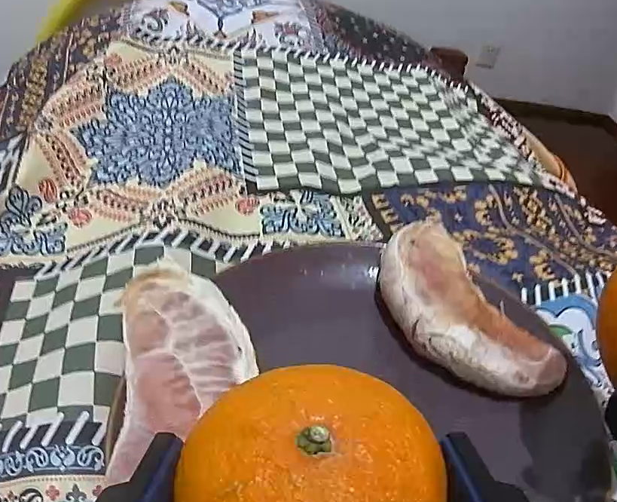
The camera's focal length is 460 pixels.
Q: depth from camera for the point at <447, 396>
A: about 18.2cm
Q: How far from the camera would you say the patchwork cloth seen at <163, 138> is?
A: about 32.1cm
Q: Could you check which is nearer to the camera, the point at <170, 135> or the point at <35, 157>?
A: the point at <35, 157>
Q: Tell me the distance from the camera to the dark brown plate seen at <336, 319>.
A: about 20.5cm
Q: is the point at <192, 105> closer than 20cm to the camera
Reply YES or NO.
A: NO
